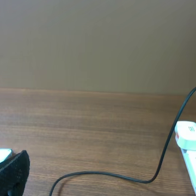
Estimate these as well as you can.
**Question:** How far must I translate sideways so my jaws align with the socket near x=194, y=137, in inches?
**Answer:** 5.8 inches right

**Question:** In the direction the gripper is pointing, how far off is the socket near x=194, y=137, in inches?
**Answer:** 7.7 inches

